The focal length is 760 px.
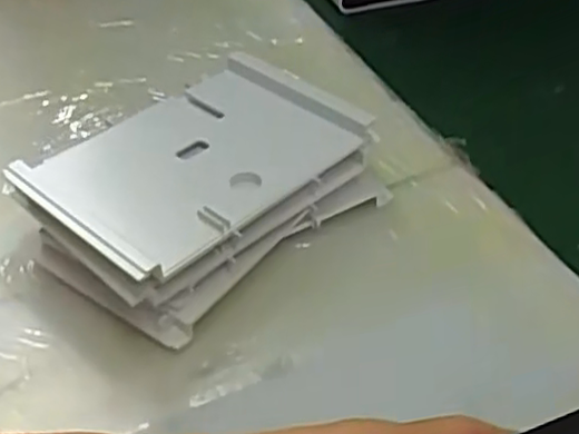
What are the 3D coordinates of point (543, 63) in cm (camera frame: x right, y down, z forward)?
(31.2, -18.8, 92.3)

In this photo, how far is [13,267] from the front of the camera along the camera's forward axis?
476 mm

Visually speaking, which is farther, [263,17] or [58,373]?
[263,17]

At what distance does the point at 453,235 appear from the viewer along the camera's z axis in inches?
18.91

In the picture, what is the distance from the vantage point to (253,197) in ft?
1.43

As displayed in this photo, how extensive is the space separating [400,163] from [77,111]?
0.794 ft

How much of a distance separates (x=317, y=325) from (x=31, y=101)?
1.074ft

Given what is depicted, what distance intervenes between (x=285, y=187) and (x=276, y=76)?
0.354ft

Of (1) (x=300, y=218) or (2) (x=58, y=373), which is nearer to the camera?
(2) (x=58, y=373)

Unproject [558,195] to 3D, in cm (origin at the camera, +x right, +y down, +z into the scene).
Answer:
(39.3, -3.2, 109.8)

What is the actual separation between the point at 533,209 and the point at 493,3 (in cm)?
40.6

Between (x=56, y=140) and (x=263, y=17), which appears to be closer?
(x=56, y=140)

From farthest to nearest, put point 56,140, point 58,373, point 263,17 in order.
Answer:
point 263,17
point 56,140
point 58,373

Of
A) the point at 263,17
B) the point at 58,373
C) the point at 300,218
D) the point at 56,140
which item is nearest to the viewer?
the point at 58,373

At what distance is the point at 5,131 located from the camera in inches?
23.04

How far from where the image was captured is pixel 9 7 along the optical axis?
2.539 ft

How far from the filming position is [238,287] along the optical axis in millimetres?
438

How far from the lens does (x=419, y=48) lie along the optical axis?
2.714ft

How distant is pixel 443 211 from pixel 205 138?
0.16 metres

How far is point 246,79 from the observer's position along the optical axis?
0.51 metres

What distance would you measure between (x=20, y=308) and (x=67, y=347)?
0.04 m

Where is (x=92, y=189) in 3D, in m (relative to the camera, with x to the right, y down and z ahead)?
(-0.119, -0.016, 0.467)

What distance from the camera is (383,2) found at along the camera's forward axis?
731 millimetres
